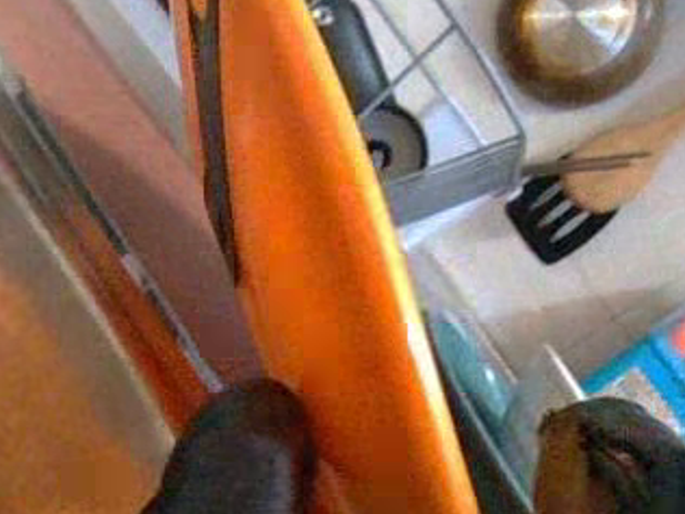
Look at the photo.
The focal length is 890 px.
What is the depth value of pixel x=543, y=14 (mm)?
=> 757 millimeters
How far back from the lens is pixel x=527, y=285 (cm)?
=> 78.4 centimeters
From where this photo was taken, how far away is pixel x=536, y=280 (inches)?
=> 30.8 inches
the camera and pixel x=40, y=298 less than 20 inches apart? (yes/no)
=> yes
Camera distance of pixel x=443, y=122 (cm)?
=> 62.4 centimeters
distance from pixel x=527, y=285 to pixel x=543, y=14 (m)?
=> 0.229 meters
